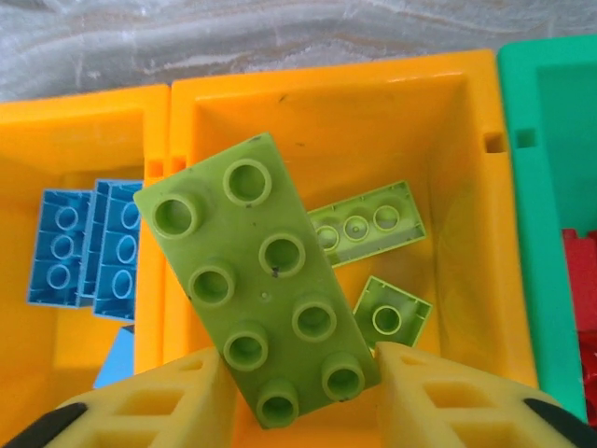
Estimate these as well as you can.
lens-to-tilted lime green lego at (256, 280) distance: 0.081 metres.
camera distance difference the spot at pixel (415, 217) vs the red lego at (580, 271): 0.034 metres.
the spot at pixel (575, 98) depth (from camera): 0.139 metres.
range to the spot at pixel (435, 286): 0.187 metres.
